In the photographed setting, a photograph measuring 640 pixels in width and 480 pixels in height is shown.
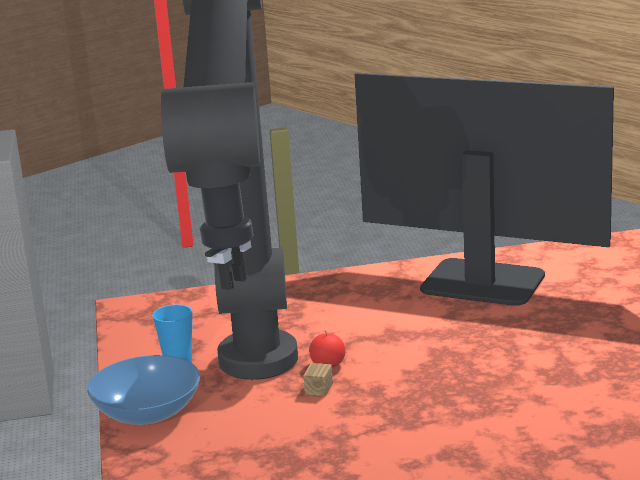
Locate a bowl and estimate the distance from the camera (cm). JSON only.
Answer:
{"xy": [144, 388], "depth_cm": 226.2}

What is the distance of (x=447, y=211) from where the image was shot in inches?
101.21

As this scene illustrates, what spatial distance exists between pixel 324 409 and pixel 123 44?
4.231m

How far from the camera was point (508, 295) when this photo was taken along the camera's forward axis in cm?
251.9

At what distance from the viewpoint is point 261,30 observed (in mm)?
6649

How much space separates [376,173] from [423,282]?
0.237 m

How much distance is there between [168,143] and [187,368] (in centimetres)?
68.3

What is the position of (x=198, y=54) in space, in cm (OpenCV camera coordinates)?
(-16.7, -25.4, 178.3)

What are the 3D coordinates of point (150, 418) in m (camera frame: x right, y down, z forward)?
(-0.277, 0.292, 2.124)

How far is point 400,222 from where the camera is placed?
2.624 m

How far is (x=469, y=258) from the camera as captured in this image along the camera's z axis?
256.0 centimetres

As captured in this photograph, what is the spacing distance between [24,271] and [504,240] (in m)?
1.950

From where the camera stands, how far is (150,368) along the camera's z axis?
7.461 ft

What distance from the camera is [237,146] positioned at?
65.47 inches

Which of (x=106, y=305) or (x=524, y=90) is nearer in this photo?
(x=524, y=90)

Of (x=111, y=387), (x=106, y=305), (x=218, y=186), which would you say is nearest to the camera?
(x=218, y=186)

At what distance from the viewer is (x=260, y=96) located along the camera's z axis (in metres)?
6.754

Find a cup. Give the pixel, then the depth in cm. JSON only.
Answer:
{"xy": [174, 330], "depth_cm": 230.7}

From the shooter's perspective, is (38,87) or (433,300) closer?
(433,300)
